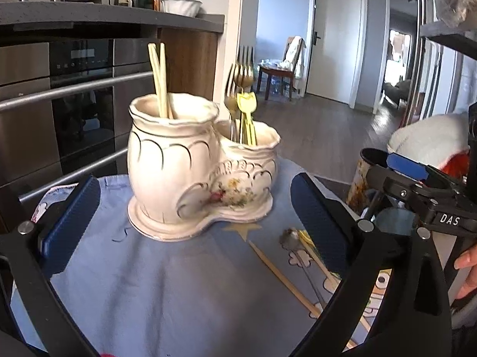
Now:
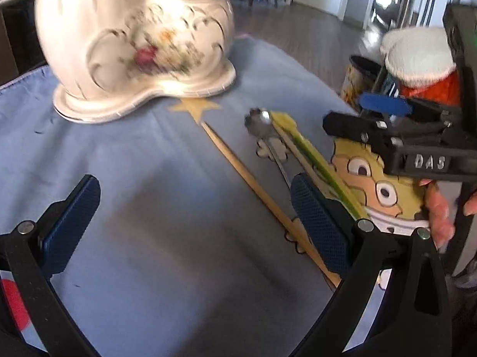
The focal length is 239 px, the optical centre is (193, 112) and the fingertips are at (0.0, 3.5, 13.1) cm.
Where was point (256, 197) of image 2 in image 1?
[289, 291]
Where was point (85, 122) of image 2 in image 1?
[162, 240]
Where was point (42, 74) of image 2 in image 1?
[105, 184]
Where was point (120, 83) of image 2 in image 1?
[194, 213]
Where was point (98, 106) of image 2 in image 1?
[173, 229]
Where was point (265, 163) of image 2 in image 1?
[294, 269]
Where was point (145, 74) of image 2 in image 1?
[211, 207]
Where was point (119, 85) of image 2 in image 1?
[192, 215]
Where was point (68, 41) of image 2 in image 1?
[165, 187]
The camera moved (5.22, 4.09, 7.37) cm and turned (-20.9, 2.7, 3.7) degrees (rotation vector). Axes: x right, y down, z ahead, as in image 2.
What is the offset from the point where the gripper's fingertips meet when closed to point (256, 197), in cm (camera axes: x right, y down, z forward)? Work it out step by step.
Same point in image 1: (289, 291)
Lens distortion: too large to triangulate
Estimated depth ≈ 15.6 cm
Right of the camera ≈ 4.5 cm
Down from the camera ≈ 6.0 cm
Offset = (right, down, depth) - fingertips = (4.5, 6.0, 15.6) - (0.0, 3.5, 13.1) = (4.5, 2.5, 2.5) cm
Would the fingertips close on that exact spot? no
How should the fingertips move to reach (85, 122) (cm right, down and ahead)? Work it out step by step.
Same point in image 1: (162, 240)
Lens distortion: too large to triangulate
Estimated depth ≈ 18.6 cm
Right of the camera ≈ -9.1 cm
Down from the camera ≈ 0.9 cm
Offset = (right, down, depth) - fingertips = (-9.1, 0.9, 18.6) - (0.0, 3.5, 13.1) = (-9.1, -2.6, 5.5) cm
Would the fingertips close on that exact spot? no
